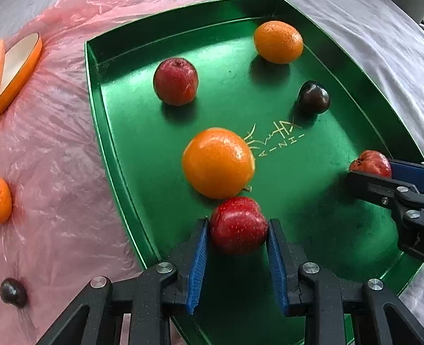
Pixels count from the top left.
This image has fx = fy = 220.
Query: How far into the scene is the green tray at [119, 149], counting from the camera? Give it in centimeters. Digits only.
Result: 15.4
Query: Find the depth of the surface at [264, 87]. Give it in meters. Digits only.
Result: 0.175
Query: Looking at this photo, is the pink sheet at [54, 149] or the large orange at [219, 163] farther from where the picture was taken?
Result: pink sheet
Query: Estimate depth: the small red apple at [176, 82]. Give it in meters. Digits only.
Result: 0.141
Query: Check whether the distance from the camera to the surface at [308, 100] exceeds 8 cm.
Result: yep
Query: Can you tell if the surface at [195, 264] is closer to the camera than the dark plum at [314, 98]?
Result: yep
